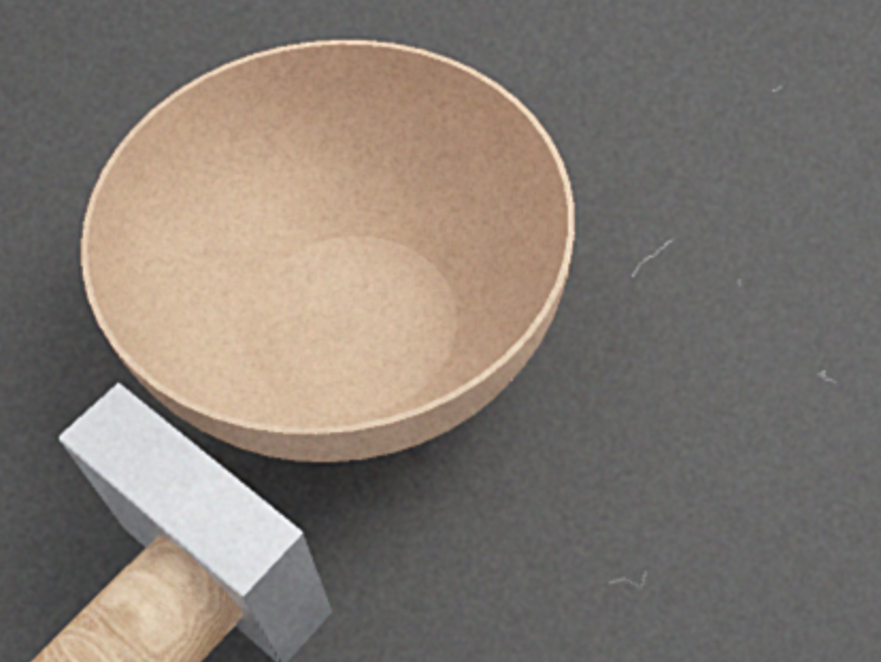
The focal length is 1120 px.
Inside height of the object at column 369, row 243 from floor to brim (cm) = 6.1
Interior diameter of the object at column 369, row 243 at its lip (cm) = 14.6
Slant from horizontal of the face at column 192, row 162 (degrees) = 69
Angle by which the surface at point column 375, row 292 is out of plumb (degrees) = 90
